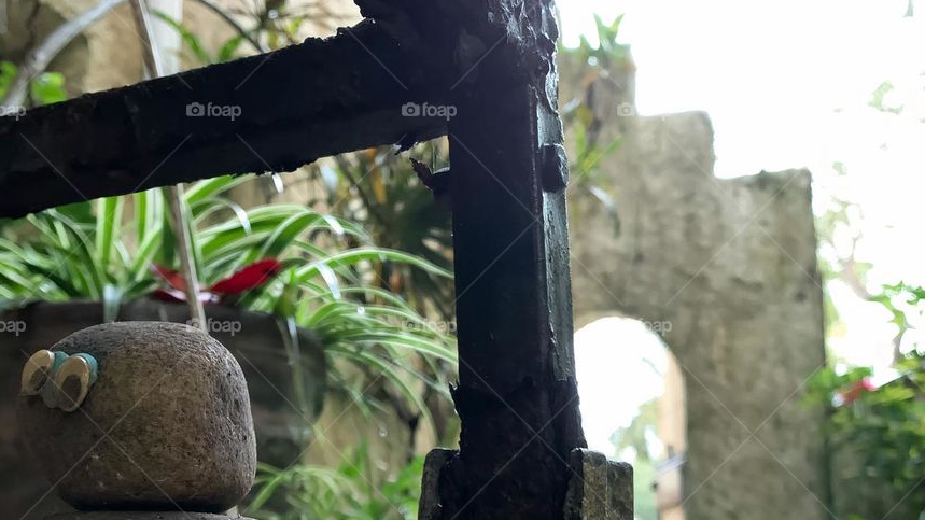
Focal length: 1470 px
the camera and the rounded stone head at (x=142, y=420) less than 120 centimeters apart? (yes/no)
yes
